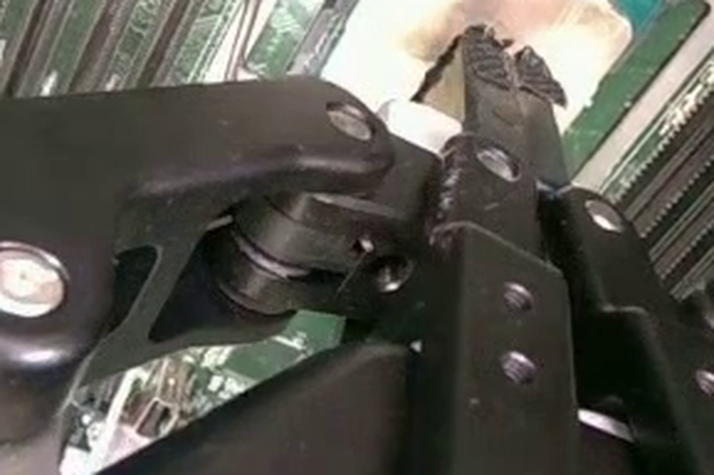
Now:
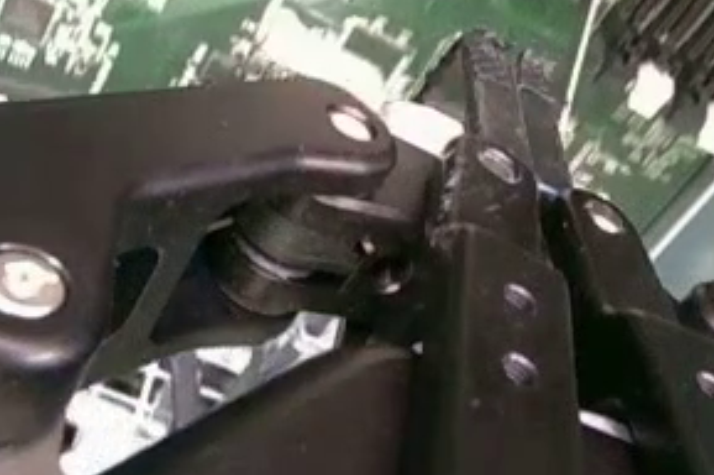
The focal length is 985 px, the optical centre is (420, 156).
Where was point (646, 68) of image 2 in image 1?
hidden
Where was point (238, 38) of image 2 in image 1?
hidden
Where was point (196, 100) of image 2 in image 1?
on the gripper
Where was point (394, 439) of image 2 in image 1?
on the gripper
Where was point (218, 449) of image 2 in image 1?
on the gripper
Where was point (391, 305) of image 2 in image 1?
on the gripper
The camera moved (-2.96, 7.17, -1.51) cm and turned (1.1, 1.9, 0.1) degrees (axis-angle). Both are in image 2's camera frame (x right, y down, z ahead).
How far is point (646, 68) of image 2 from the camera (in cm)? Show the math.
Same point in image 1: hidden, so can't triangulate
Depth ≈ 22.2 cm
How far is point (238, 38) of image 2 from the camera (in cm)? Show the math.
Same point in image 1: hidden, so can't triangulate
Depth ≈ 23.0 cm
